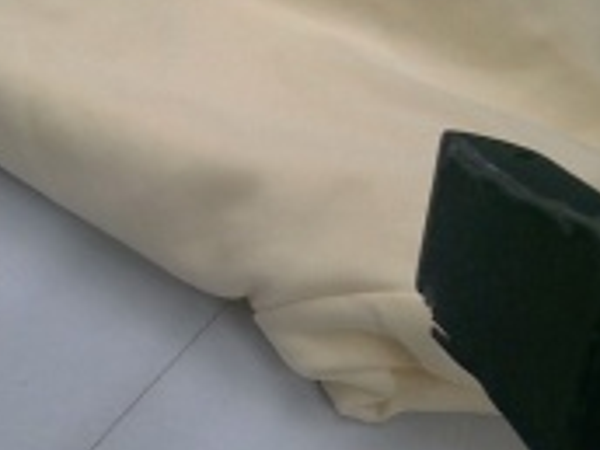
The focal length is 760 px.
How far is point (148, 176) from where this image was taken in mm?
176

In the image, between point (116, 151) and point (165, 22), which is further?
point (165, 22)

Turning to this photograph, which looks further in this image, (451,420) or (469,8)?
(469,8)

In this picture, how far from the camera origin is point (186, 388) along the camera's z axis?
0.179 metres

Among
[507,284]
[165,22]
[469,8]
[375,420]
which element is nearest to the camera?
[507,284]

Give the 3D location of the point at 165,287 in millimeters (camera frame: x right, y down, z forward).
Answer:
(-35, 16, 193)

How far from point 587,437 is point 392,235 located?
0.097m

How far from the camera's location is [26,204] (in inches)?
7.53

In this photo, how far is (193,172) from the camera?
0.578ft

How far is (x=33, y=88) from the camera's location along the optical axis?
0.576 feet

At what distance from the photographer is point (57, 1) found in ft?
0.644

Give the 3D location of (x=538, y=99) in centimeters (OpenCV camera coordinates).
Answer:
(7.1, -3.8, 25.3)

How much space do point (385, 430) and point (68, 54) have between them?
0.124m

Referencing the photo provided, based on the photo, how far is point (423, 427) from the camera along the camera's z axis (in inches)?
7.71

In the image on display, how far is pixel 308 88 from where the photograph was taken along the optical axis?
0.225 meters

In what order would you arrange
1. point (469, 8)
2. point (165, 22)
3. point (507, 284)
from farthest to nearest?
point (469, 8), point (165, 22), point (507, 284)

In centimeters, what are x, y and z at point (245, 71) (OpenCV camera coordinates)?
(-1.6, -4.3, 21.7)

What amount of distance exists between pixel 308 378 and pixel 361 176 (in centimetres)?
5.2

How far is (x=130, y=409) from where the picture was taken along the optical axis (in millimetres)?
171

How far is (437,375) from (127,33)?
11.9 centimetres

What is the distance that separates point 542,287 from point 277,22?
0.161 m

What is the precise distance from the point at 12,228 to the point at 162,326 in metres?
0.046
